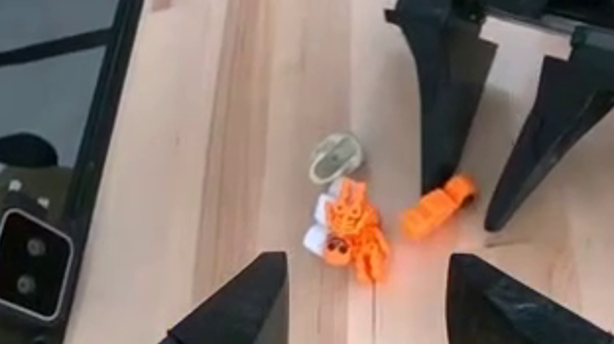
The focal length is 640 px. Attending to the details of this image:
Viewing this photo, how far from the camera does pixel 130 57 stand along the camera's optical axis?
0.394 m

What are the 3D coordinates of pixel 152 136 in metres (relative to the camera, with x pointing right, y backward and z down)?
(-0.084, -0.352, -0.019)

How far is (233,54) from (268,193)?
9.8 cm

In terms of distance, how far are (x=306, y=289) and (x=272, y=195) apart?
0.172 ft

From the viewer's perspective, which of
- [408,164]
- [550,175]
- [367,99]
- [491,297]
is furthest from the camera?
[367,99]

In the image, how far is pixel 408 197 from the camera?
27.7 centimetres

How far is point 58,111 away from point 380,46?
1.553 m

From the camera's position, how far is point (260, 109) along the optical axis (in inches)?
13.15

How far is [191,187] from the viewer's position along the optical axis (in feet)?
1.062

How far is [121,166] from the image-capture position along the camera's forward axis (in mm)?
349

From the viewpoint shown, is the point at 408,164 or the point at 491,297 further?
the point at 408,164

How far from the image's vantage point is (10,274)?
0.280 metres

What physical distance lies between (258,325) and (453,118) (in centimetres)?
19.5

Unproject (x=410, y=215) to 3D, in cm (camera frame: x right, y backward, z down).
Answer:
(4.2, -26.2, 1.8)

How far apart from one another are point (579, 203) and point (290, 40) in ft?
0.579

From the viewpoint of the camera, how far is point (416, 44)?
24.5cm

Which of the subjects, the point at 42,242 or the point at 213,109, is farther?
the point at 213,109

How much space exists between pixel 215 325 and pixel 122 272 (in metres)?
0.249

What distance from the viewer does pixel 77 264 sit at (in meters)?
0.318

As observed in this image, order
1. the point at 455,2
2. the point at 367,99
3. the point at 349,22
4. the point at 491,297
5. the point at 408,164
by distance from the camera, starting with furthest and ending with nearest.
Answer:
1. the point at 349,22
2. the point at 367,99
3. the point at 408,164
4. the point at 455,2
5. the point at 491,297

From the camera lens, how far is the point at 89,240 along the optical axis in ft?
1.080

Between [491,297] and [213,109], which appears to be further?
[213,109]

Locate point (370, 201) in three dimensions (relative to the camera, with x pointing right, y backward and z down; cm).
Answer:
(2.8, -28.3, 1.3)
